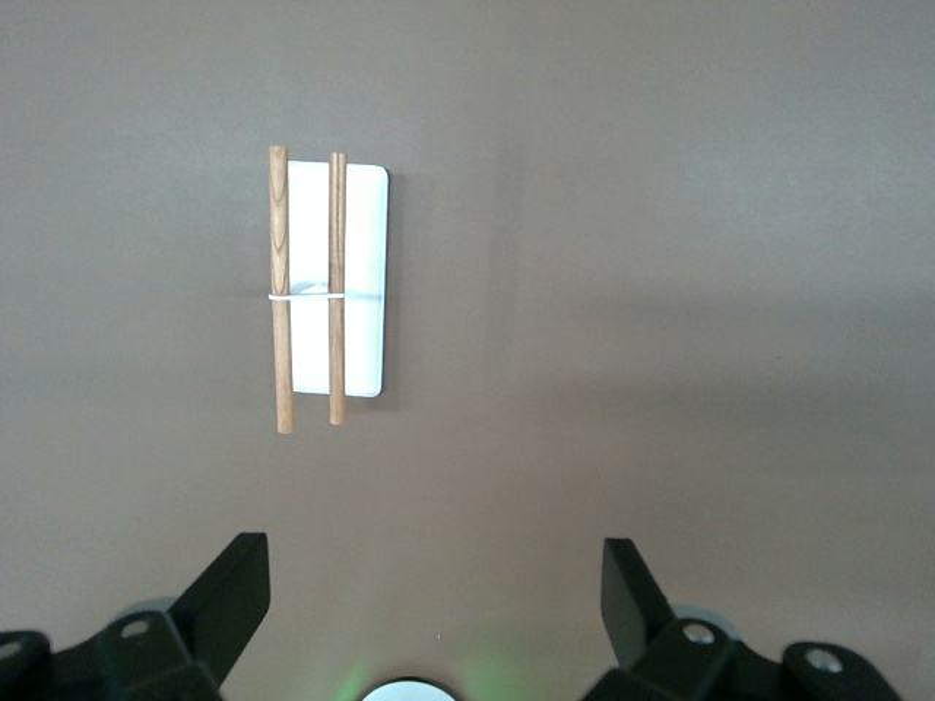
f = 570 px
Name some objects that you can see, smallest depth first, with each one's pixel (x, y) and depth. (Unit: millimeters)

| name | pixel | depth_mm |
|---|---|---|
| wooden stick | [278, 155] | 445 |
| wooden stick | [336, 161] | 470 |
| white rectangular board | [367, 186] | 569 |

